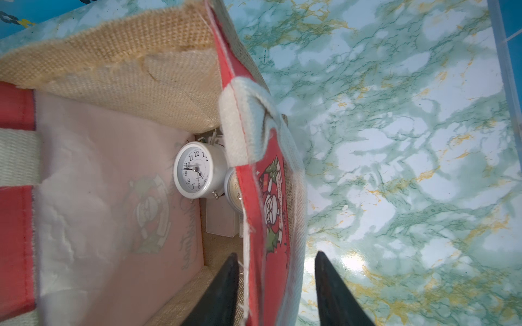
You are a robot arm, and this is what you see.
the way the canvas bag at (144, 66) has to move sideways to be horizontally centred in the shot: right.
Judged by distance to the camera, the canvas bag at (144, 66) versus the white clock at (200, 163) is closer.
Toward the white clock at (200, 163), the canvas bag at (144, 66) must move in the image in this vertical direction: down.
